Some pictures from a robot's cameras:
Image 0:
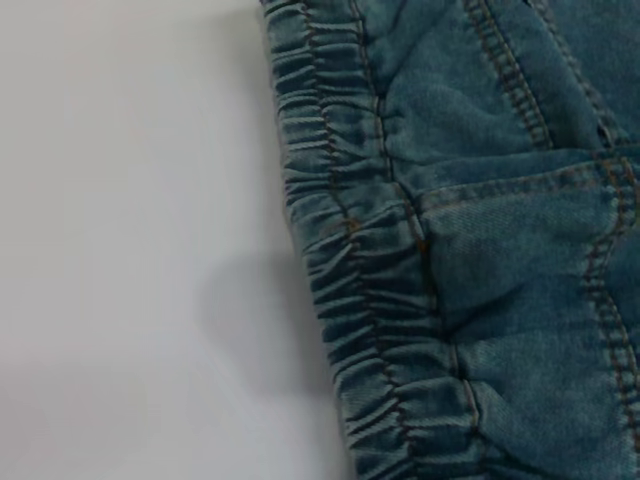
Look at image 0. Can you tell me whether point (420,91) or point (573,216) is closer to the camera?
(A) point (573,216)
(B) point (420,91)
A

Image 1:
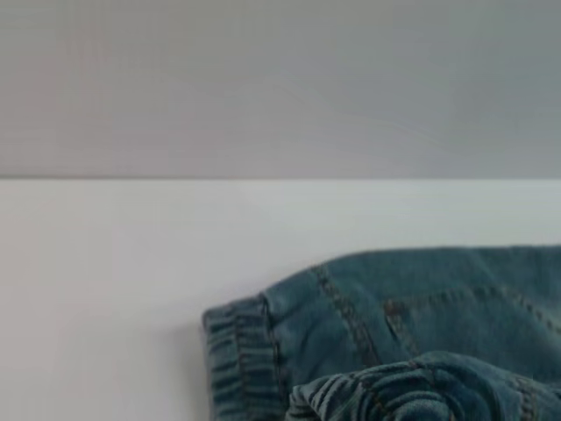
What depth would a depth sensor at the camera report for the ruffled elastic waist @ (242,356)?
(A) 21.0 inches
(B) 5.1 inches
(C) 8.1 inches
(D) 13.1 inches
D

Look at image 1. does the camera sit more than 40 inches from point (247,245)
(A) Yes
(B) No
B

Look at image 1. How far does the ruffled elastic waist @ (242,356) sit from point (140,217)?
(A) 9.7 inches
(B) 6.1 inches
B

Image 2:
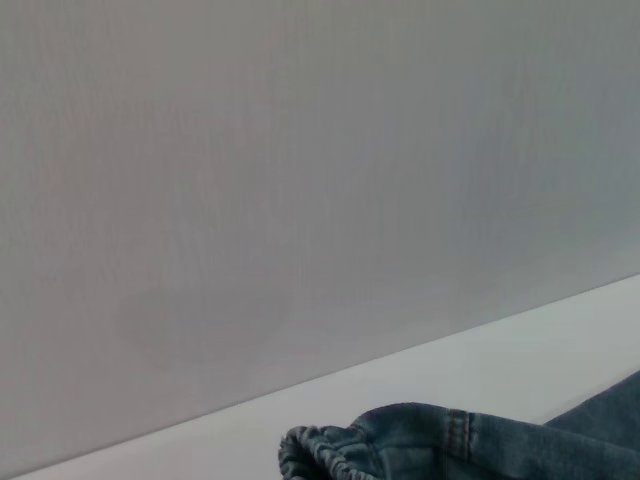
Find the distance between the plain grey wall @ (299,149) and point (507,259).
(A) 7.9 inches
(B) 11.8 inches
A

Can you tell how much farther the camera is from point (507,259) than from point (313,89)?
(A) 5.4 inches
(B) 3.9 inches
A

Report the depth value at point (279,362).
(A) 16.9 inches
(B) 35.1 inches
A

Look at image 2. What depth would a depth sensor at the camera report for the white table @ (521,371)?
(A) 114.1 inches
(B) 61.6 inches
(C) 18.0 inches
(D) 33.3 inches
C

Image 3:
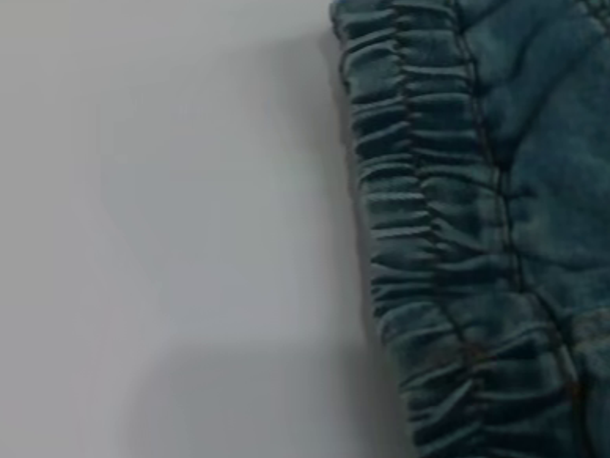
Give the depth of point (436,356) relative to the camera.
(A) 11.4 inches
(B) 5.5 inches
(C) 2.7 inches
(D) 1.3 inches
A

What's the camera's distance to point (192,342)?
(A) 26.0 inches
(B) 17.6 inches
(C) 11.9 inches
C

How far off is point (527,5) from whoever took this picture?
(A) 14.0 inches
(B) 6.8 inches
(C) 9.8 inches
A

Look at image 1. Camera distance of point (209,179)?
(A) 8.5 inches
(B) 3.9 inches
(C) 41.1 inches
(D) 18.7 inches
D

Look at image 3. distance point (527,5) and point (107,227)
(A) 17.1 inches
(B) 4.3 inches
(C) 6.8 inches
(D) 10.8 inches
C

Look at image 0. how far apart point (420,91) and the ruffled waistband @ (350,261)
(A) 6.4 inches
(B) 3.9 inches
B

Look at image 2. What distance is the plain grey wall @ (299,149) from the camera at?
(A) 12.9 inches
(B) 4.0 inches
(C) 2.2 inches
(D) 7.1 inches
A

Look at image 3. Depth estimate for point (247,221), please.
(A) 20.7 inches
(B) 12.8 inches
B

